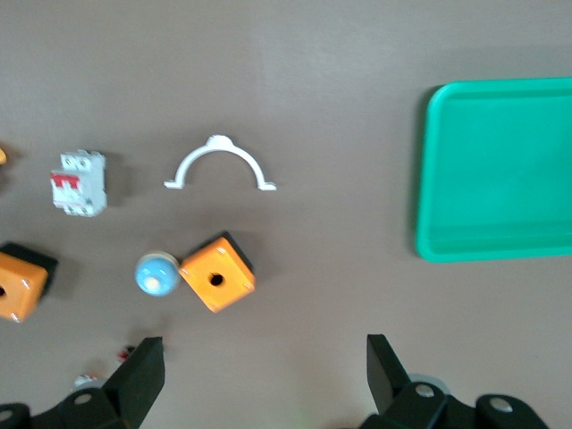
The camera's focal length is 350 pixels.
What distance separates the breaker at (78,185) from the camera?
The distance from the camera to the breaker at (78,185) is 16.8 inches.
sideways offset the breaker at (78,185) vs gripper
The side-to-side move that centers the gripper on the breaker at (78,185) is 9.8 inches to the left.
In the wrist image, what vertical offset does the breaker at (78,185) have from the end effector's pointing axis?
In the eye-in-hand camera, the up/down gap between the gripper's aim and the breaker at (78,185) is 2.6 inches up.
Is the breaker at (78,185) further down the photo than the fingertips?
No.
